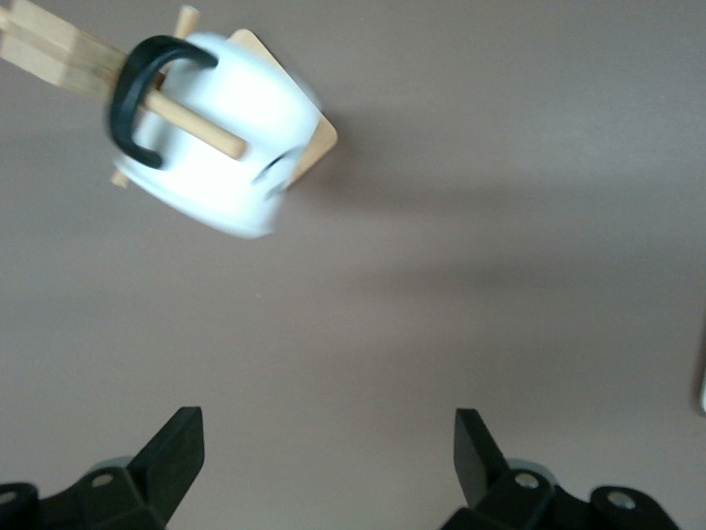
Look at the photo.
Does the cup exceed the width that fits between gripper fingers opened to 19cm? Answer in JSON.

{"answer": false}

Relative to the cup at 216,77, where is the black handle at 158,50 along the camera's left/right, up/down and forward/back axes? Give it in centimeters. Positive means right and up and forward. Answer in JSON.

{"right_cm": -1.9, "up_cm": 0.3, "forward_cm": -2.1}

